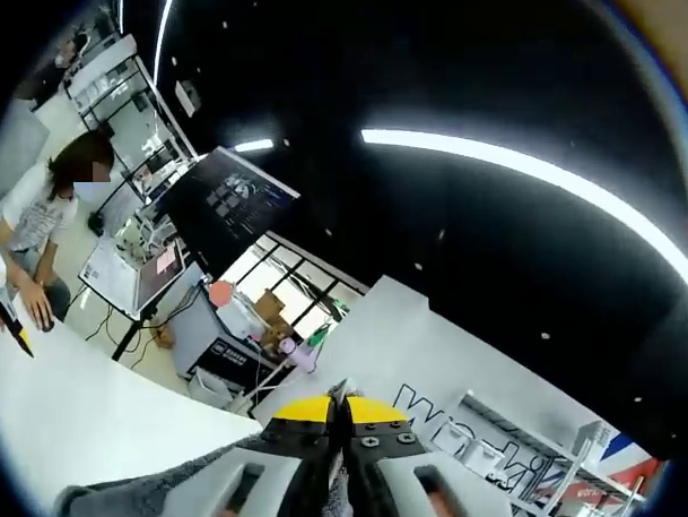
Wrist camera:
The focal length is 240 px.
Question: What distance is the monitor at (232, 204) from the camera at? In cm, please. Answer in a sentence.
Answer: The range from the camera to the monitor at (232, 204) is 68.4 cm.

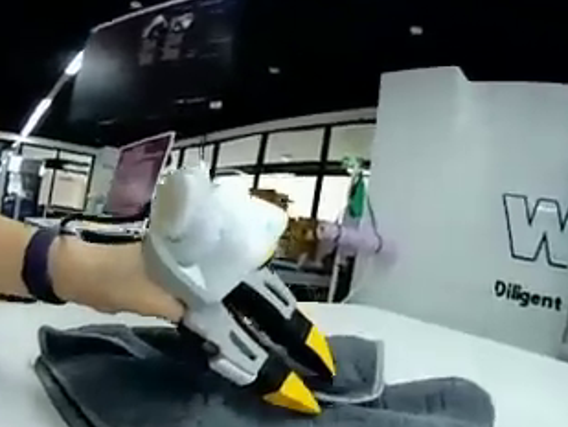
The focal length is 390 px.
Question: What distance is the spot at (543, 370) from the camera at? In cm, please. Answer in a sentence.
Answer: The range from the camera to the spot at (543, 370) is 67.9 cm.

